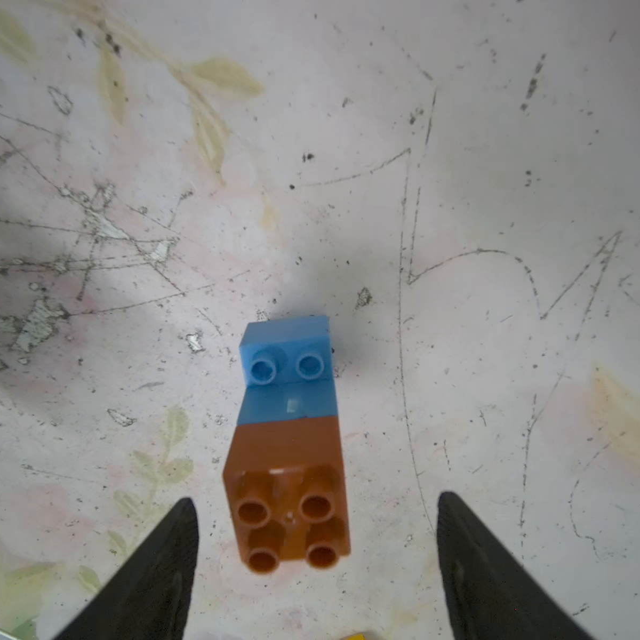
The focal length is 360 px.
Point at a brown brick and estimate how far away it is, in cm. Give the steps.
Pixel: (284, 454)
Edge pixels: (229, 501), (345, 490)
Apparent span = √((345 - 229)² + (501 - 490)²) = 117 px
True span ≈ 2.9 cm
Distance from the camera = focal length · true span / apparent span = 360 · 2.9 / 117 = 8.9 cm
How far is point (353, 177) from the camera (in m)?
0.16
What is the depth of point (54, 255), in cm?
16.9
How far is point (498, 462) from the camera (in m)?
0.21
